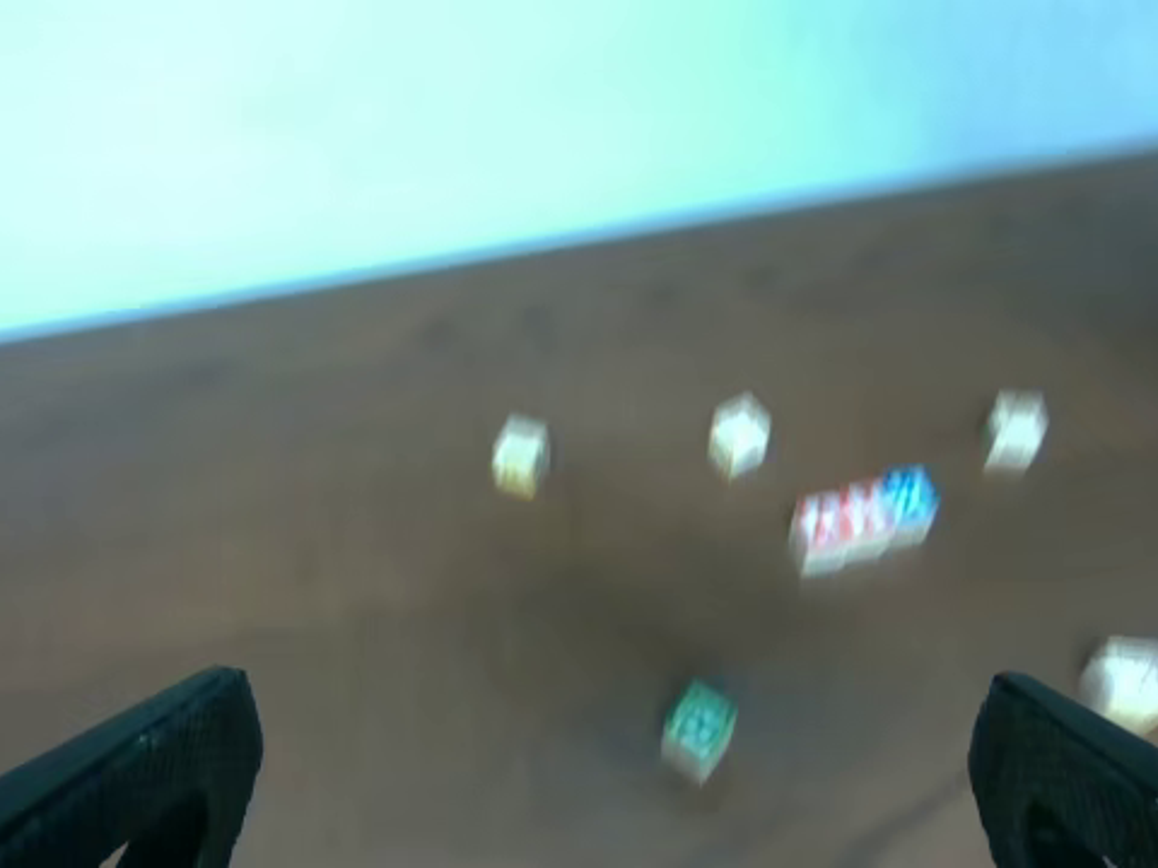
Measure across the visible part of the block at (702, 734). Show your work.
Physical size ≈ 3.3 cm
Edge pixels: (672, 714), (724, 749)
Apparent size = √((724 - 672)² + (749 - 714)²) = 63 px
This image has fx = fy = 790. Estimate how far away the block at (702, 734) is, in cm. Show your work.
Distance from the camera = focal length · physical size / apparent size = 790 · 3.3 / 63 = 41.4 cm
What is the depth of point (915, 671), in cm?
47.1
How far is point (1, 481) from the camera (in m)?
0.597
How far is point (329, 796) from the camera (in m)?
0.440
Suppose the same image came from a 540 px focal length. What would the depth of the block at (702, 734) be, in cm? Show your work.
Distance from the camera = focal length · physical size / apparent size = 540 · 3.3 / 63 = 28.3 cm
